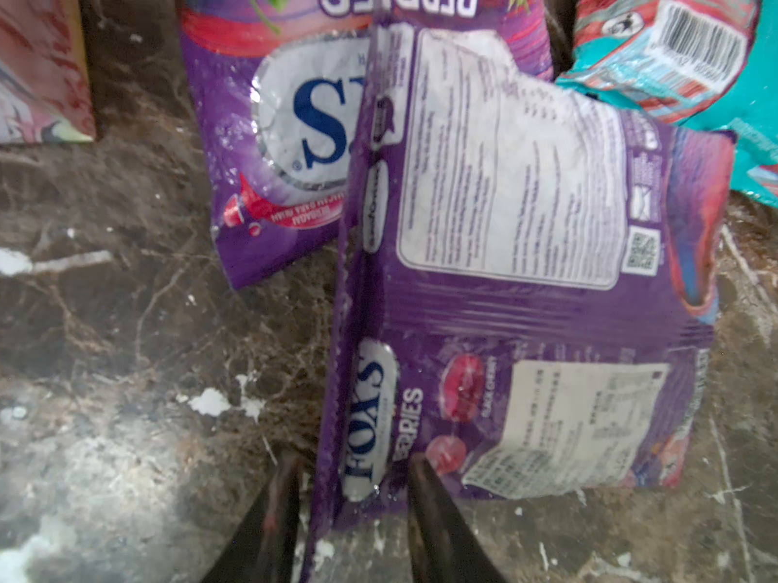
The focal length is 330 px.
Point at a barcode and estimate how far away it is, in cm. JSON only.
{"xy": [705, 38], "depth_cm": 11.3}
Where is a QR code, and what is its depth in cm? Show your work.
Location: (643, 250)
Edges: (639, 274), (647, 228)
Apparent size = sqrt((647 - 639)**2 + (274 - 228)**2) = 47 px
Physical size ~ 1.3 cm
Distance = focal length * physical size / apparent size = 330 * 1.3 / 47 = 9.1 cm
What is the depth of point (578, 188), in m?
0.087
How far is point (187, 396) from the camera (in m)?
0.097
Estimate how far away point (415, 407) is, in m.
0.084
